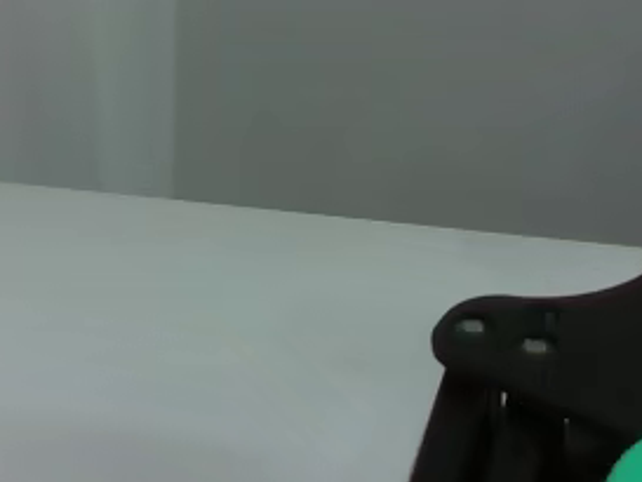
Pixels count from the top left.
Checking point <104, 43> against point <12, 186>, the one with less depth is point <12, 186>.
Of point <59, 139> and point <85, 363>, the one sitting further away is point <59, 139>.
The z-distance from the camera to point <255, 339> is 59.9 centimeters.
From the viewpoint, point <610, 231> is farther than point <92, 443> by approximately 51.9 centimeters.
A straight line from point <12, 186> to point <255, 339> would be 18.4 centimeters long.
